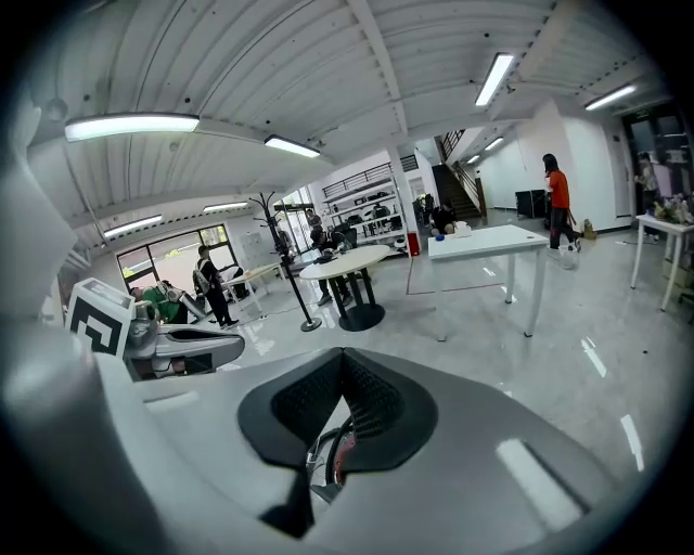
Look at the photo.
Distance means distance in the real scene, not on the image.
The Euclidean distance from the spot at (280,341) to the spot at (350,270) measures 129.7 cm.
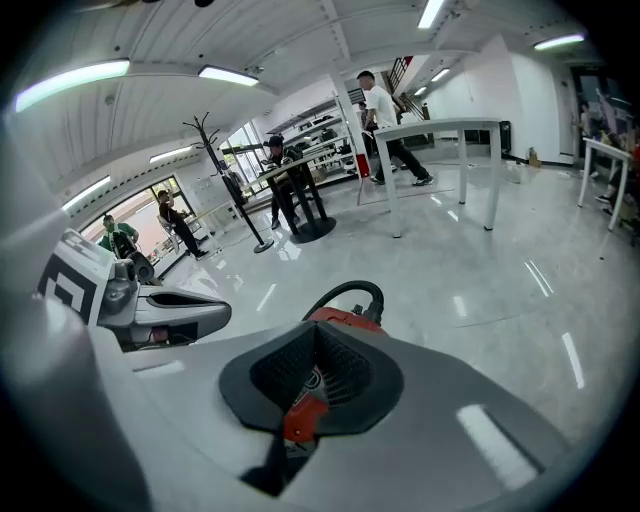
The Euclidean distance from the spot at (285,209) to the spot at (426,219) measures 133.5 cm.
